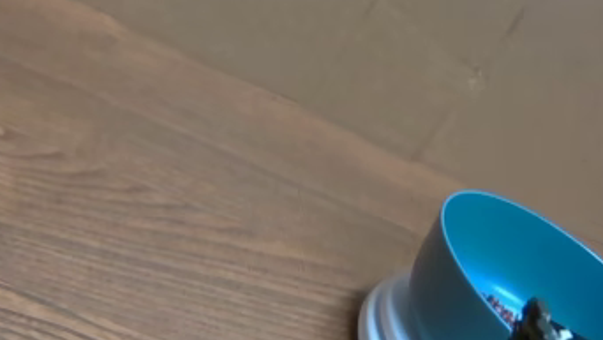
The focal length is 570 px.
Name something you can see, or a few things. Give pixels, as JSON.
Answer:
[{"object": "bowl", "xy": [471, 273]}]

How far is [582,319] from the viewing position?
1.348ft

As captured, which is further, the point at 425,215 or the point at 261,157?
the point at 425,215

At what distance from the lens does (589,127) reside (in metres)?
0.697

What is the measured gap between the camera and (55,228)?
319 millimetres

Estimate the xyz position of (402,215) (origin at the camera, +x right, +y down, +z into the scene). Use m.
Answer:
(0.094, 0.043, 0.558)

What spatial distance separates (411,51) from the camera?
628 millimetres

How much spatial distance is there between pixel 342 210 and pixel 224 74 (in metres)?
0.203

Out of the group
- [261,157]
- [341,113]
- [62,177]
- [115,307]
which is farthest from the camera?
[341,113]

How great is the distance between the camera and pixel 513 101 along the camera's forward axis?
2.200 ft

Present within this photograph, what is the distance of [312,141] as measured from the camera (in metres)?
0.584

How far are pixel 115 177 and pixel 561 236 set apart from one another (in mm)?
312

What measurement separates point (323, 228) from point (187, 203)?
0.398 feet

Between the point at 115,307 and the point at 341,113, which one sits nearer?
the point at 115,307

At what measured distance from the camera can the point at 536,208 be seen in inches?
29.68

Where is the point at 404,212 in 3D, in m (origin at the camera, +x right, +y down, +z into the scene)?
(0.098, 0.040, 0.567)

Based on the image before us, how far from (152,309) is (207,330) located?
33mm

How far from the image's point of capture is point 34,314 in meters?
0.271
